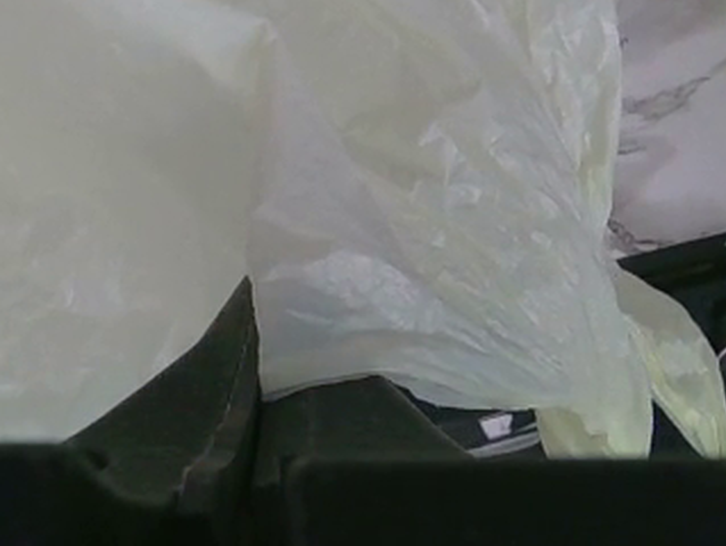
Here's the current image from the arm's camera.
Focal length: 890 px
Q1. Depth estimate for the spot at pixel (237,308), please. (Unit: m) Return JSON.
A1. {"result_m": 0.126}

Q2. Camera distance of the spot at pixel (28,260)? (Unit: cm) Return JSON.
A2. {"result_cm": 30.2}

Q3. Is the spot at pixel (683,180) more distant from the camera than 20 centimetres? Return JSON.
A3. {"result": true}

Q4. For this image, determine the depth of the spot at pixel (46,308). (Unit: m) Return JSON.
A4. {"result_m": 0.305}

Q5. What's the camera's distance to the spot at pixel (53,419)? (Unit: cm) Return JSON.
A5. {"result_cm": 31.1}

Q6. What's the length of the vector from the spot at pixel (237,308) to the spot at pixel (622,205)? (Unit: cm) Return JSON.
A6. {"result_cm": 32.9}

